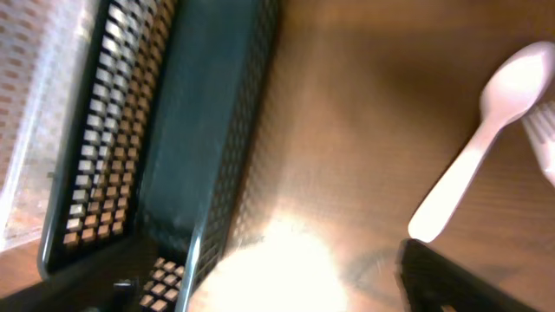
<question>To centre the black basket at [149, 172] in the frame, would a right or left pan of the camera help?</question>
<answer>left</answer>
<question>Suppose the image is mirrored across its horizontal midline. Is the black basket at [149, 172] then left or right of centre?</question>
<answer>left</answer>
